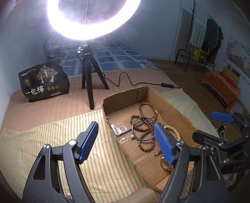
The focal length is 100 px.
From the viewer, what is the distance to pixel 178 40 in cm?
159.6

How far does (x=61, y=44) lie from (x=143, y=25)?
130.1 cm

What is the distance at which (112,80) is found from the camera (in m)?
0.440

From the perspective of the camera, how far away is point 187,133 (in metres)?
0.216

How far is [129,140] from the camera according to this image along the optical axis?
0.230 m

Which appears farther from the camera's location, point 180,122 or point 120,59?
point 120,59

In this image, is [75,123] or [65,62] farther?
[65,62]

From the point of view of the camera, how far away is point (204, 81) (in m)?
1.188

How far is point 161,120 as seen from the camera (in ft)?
0.939

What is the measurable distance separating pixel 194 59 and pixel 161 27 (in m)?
0.960

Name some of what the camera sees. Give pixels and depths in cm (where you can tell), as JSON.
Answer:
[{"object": "shallow cardboard box", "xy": [174, 110], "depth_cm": 24.8}, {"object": "clothes rack", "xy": [201, 47]}, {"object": "black tripod", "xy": [88, 81], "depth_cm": 28.1}, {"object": "dark blue bangle", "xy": [143, 130]}, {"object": "black snack bag", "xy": [43, 81], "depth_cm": 27.5}]

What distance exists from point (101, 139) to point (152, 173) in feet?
0.511

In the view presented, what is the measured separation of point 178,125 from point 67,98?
400mm

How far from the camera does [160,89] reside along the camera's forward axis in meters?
0.420

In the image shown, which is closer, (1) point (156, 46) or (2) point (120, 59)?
(2) point (120, 59)

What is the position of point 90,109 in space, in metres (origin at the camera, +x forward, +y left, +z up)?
(0.310, 0.118, -0.036)

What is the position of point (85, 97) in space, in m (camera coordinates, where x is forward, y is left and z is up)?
(0.346, 0.152, 0.004)

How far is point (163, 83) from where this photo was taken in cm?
44.4
